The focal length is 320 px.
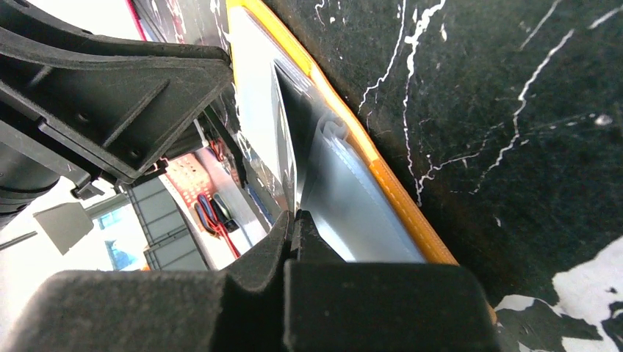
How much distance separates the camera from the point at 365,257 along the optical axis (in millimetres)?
128

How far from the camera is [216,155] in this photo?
1.471 ft

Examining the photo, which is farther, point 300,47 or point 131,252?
point 131,252

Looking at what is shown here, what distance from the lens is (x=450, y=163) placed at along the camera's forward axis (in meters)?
0.08

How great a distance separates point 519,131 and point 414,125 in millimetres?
28

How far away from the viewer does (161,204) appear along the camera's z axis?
248.2 cm

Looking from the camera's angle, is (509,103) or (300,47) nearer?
(509,103)

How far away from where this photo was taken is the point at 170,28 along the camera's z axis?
1.082 feet

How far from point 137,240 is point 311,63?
9.066 ft

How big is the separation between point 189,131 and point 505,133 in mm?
359

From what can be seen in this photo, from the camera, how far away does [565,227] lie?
6.4cm

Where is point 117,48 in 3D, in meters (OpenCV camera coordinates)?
(-0.108, -0.073, 0.176)

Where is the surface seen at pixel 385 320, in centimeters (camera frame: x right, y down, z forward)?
(0.7, 1.3, 3.0)

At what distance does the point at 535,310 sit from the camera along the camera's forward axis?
0.08 meters

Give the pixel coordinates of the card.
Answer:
(292, 136)

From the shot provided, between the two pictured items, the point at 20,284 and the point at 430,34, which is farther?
the point at 20,284

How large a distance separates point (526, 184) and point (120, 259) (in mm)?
2846

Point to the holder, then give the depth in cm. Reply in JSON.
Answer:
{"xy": [389, 187], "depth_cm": 10.1}

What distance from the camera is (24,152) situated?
153 mm
